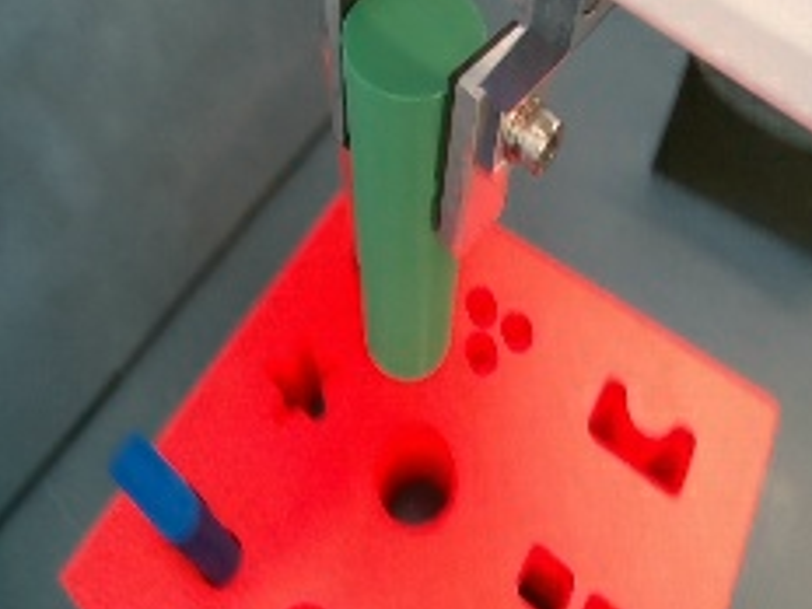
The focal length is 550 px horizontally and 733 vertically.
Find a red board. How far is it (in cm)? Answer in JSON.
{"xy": [600, 477], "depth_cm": 23.6}
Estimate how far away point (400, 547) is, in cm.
23.0
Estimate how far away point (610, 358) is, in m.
0.260
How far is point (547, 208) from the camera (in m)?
0.367
